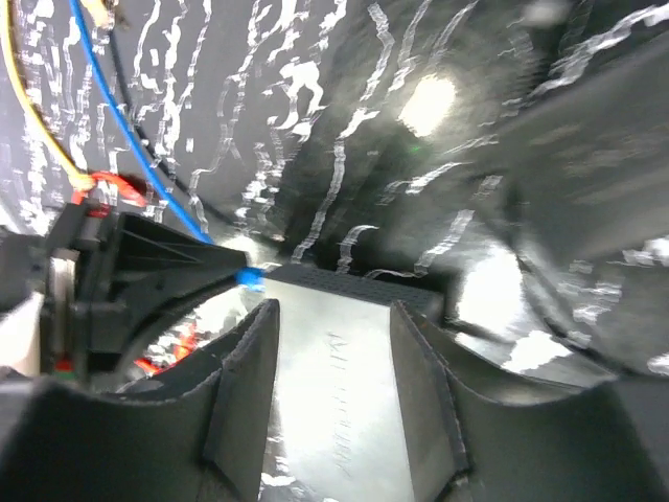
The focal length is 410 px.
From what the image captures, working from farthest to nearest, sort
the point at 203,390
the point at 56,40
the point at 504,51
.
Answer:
1. the point at 56,40
2. the point at 504,51
3. the point at 203,390

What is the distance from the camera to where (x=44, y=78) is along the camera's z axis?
0.402 m

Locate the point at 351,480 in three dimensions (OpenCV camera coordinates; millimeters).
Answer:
(8, 145, 262)

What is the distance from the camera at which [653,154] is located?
0.127 metres

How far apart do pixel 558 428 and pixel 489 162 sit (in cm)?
16.2

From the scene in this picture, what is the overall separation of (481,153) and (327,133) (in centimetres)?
8.7

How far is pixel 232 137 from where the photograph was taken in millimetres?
275

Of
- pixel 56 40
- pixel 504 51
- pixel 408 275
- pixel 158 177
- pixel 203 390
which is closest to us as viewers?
pixel 203 390

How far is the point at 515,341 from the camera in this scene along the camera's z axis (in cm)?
20.2

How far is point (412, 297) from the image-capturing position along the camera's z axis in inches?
8.28

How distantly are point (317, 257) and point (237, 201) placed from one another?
0.075 meters

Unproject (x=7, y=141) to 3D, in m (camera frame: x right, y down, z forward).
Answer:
(-0.405, -0.139, 0.495)

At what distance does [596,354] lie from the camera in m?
0.182

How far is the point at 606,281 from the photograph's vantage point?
0.564 ft

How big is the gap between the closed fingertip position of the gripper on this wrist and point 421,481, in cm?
6.6

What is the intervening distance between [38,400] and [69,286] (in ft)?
0.464

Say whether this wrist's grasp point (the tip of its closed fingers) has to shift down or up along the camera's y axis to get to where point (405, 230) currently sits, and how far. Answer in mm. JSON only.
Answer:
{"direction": "up", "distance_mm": 33}

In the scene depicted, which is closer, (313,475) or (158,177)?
(313,475)

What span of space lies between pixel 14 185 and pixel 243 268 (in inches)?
17.94

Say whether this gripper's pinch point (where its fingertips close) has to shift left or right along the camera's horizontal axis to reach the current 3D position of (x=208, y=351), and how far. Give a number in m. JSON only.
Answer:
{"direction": "left", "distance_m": 0.029}

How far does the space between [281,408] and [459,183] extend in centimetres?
18.7

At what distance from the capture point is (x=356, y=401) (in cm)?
23.3

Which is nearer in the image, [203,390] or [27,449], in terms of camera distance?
[27,449]

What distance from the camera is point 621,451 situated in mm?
34

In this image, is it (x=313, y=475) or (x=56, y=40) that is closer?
(x=313, y=475)

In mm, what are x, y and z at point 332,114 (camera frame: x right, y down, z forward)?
(-3, -78, 226)

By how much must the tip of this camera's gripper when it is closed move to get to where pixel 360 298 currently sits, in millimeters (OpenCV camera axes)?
(13, 3, 60)
